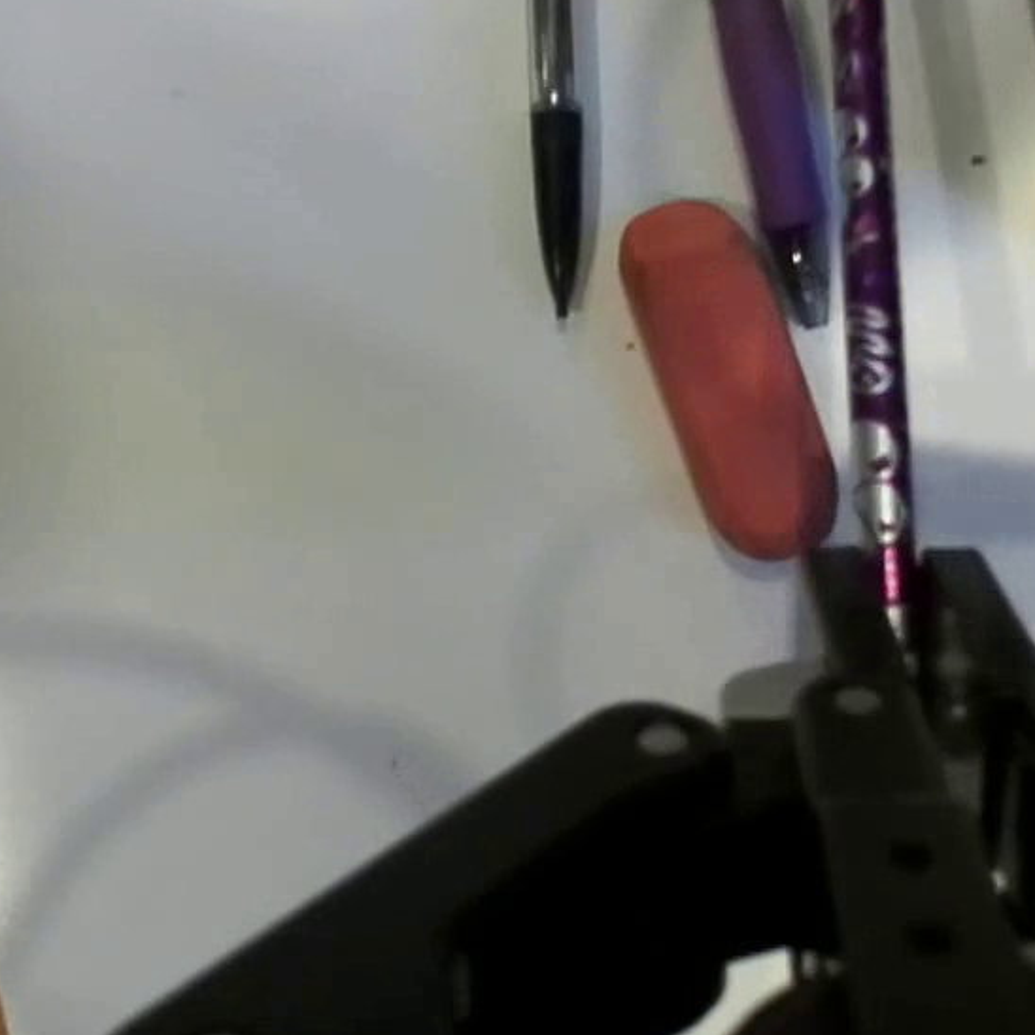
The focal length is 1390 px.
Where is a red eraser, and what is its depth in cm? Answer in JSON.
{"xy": [688, 263], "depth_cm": 21.6}
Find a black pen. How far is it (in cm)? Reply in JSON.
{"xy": [546, 97], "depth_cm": 21.7}
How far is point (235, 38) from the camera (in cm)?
21.2
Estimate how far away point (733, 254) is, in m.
0.217
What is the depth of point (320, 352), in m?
0.216
